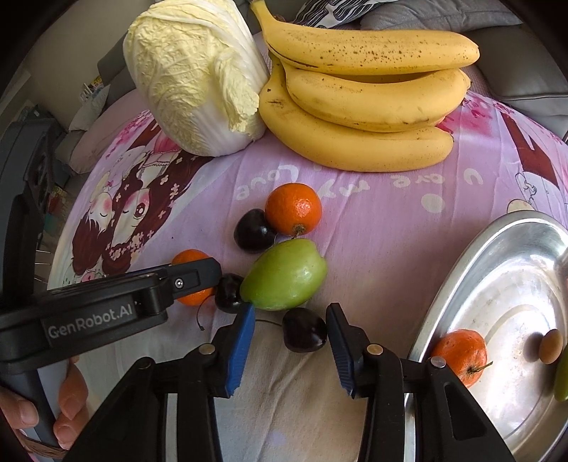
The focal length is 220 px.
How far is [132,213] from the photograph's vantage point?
0.741 ft

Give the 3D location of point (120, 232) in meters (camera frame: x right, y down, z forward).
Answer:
(-0.221, -0.023, 0.225)

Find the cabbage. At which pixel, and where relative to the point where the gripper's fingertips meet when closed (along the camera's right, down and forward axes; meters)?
(191, 78), offset (-0.064, -0.150, -0.029)

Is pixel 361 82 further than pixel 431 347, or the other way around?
pixel 361 82

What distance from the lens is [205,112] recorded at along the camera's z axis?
5.13 inches

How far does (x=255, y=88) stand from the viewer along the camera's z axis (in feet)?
0.46

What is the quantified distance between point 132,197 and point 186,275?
0.713 ft

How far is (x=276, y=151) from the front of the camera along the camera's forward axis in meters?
0.18

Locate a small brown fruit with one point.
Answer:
(550, 347)

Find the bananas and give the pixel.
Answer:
(361, 103)

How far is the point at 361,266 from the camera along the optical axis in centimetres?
13.3

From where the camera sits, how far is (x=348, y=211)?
150mm

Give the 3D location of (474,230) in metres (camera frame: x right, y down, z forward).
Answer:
(0.133, -0.015, 0.113)

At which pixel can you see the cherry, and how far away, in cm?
(305,329), 11.3 cm

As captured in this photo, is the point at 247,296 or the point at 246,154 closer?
the point at 247,296

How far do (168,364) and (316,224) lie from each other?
119 mm

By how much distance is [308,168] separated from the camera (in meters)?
0.17

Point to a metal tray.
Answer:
[497, 295]

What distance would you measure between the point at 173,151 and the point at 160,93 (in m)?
0.15

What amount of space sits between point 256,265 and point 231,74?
12.0 centimetres

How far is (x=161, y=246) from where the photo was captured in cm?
18.7

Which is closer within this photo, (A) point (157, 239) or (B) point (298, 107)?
(B) point (298, 107)

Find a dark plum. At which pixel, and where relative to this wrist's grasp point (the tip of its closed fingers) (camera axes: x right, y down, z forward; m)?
(254, 231), offset (-0.023, -0.049, 0.014)
